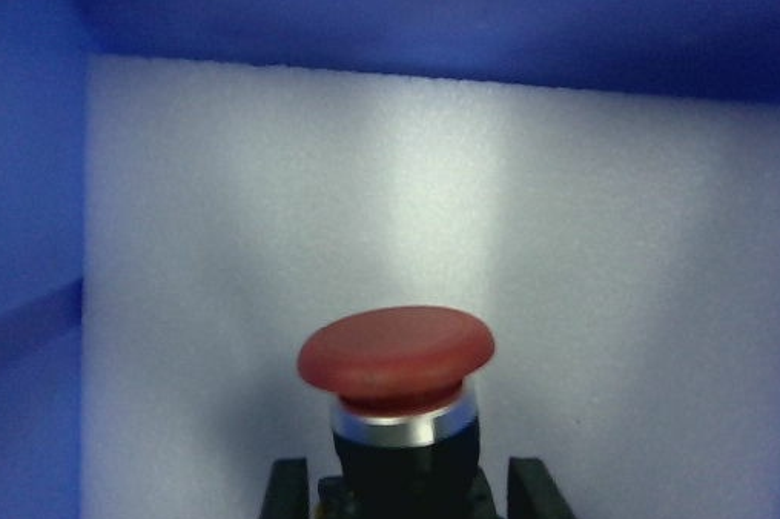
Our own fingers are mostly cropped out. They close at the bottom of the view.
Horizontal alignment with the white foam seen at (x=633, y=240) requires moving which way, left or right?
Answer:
right
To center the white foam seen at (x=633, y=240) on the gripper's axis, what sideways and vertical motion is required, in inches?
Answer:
2.1 inches right and 2.3 inches up
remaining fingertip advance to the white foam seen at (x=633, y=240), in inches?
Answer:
approx. 0.6 inches
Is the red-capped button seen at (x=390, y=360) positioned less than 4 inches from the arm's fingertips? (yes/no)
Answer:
yes
